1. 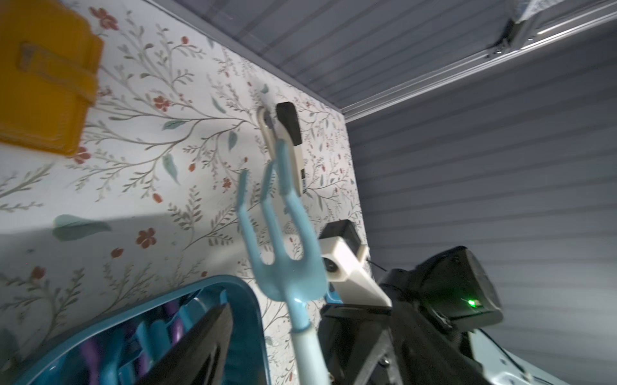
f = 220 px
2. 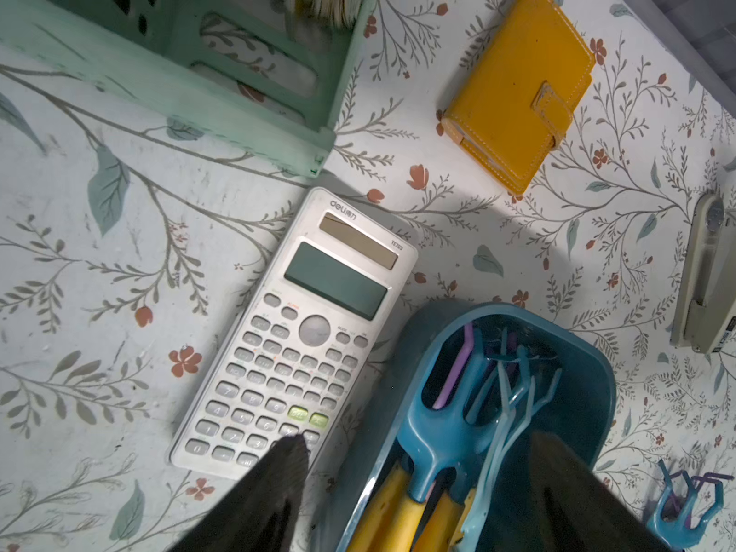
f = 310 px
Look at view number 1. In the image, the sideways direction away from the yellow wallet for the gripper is right.
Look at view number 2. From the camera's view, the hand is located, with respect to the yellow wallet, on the left.
